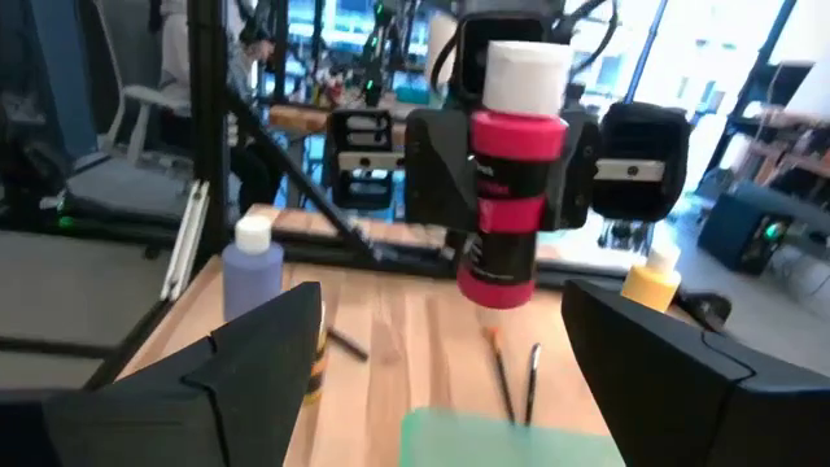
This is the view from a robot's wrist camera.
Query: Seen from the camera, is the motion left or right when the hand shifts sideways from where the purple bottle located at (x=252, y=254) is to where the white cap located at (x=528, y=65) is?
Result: Right.
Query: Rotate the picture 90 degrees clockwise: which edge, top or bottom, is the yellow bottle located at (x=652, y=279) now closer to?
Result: Bottom.
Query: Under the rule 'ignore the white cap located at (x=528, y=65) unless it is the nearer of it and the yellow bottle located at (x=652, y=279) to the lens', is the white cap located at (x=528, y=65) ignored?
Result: No.
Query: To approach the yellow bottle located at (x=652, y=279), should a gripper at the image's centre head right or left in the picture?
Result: Right.
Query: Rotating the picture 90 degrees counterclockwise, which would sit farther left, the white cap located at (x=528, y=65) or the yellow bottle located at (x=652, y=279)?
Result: The white cap.
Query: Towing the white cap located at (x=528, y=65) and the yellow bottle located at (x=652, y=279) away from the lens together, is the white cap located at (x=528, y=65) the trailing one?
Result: Yes.
